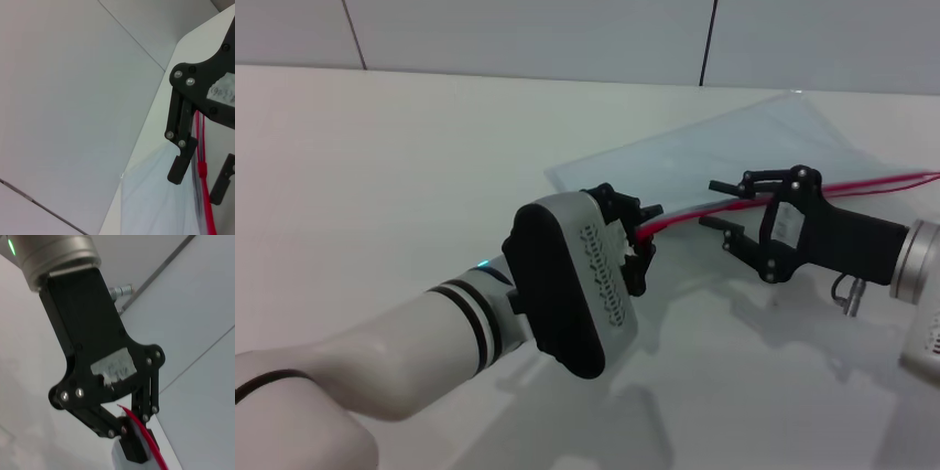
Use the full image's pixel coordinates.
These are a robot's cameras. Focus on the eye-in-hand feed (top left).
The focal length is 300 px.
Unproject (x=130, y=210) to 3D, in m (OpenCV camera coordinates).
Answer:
(0.019, 0.144, 0.463)

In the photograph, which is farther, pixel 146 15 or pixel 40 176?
pixel 146 15

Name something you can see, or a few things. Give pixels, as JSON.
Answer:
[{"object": "zipper", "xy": [202, 168]}]

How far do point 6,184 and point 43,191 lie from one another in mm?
56

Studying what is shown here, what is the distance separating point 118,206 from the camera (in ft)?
1.660

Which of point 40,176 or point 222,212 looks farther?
point 40,176

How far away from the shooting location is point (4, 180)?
0.409 m

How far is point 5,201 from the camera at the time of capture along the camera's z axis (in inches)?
15.92

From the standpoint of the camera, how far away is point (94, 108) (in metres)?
0.551

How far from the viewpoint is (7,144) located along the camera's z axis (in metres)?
0.423

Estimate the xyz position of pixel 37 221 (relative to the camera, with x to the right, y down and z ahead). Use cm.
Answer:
(-11.3, 14.7, 42.8)

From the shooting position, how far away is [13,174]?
41.9 cm

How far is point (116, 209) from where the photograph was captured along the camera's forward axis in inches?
19.76

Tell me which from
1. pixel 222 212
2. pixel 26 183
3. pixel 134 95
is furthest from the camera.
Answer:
pixel 134 95

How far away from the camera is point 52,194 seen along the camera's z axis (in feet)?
1.485

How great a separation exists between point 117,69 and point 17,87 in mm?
233

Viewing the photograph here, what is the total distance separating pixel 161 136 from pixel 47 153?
203 mm

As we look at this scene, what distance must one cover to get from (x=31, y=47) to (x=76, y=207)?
26.4 cm
